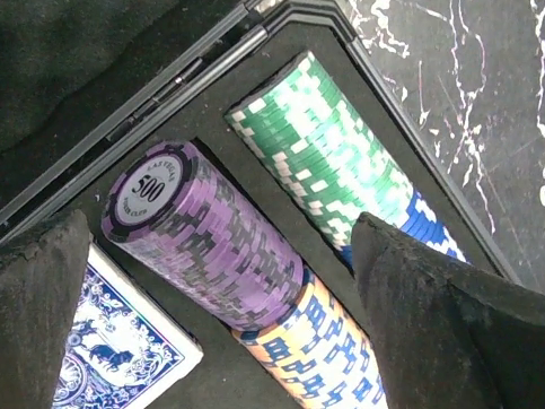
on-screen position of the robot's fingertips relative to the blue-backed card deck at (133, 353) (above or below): above
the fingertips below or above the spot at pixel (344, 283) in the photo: above
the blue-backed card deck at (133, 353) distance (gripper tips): 6.8 centimeters
